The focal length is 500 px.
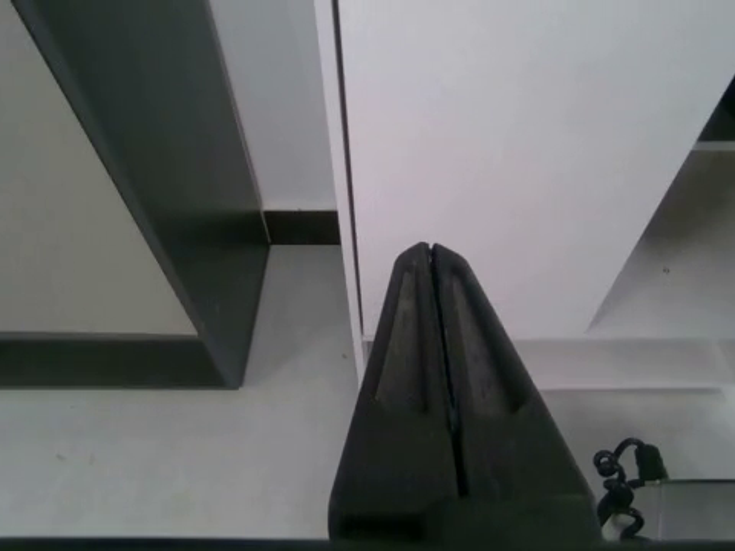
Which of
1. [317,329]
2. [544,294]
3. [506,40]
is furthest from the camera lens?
[317,329]

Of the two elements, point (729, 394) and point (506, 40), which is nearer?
point (506, 40)

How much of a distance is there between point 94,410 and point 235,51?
52.1cm

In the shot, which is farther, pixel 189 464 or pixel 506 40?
pixel 189 464

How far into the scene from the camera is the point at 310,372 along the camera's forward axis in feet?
2.37

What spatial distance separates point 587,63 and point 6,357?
80.6 cm

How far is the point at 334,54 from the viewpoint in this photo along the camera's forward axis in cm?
34.2

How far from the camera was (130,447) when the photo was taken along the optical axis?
0.67m

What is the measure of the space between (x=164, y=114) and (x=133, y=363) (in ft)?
1.23

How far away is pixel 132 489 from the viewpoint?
0.63 metres

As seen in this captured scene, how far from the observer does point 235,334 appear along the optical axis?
694 millimetres

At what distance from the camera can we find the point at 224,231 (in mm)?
655

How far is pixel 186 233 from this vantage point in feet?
1.78

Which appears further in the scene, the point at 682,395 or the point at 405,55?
the point at 682,395

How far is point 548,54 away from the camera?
334 mm

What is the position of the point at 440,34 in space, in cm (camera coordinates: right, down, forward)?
(4.9, -16.1, 32.8)

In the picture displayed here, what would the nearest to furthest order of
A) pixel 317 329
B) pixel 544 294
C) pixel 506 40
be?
1. pixel 506 40
2. pixel 544 294
3. pixel 317 329

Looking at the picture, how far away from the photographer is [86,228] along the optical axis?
478 millimetres

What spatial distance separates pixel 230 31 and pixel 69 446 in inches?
22.73

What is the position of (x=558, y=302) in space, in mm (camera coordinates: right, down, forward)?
(214, 30, 542)

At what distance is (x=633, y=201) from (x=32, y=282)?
604 mm

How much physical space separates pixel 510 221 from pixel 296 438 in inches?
16.08

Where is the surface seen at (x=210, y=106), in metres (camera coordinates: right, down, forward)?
(-0.187, -0.203, 0.603)
